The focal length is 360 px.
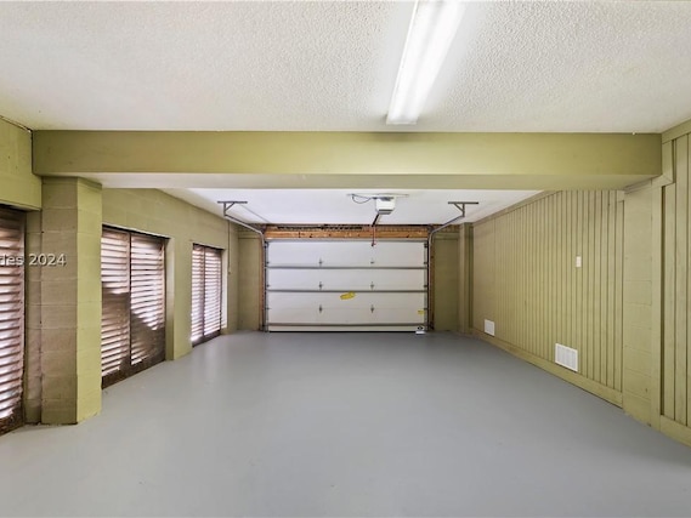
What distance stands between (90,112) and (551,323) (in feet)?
15.6

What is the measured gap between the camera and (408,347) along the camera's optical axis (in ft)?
18.6

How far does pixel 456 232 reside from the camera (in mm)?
7189

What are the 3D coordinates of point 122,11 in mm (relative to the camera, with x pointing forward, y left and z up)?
(1386, 847, 939)

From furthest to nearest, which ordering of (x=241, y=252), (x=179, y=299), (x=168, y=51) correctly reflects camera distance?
(x=241, y=252) > (x=179, y=299) > (x=168, y=51)

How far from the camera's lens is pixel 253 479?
2010mm

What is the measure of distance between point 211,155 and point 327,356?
11.0ft

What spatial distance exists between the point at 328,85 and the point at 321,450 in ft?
7.18

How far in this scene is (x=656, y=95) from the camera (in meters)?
2.00

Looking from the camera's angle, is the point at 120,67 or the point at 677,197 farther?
the point at 677,197

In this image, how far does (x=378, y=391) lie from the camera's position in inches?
139

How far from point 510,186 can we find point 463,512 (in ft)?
7.37

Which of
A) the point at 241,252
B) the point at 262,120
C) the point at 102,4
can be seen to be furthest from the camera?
the point at 241,252

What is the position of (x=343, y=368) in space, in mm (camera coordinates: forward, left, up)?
(4438, 29, -1337)

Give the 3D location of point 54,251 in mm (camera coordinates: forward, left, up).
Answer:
(2676, 2128, 53)

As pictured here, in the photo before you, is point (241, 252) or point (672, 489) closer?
point (672, 489)

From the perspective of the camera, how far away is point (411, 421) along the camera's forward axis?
9.20 feet

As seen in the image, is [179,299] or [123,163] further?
[179,299]

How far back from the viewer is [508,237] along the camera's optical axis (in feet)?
17.7

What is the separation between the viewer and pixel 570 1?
1.32 m

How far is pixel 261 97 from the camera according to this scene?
81.4 inches

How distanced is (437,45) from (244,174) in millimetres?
1590

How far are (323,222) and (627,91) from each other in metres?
5.38
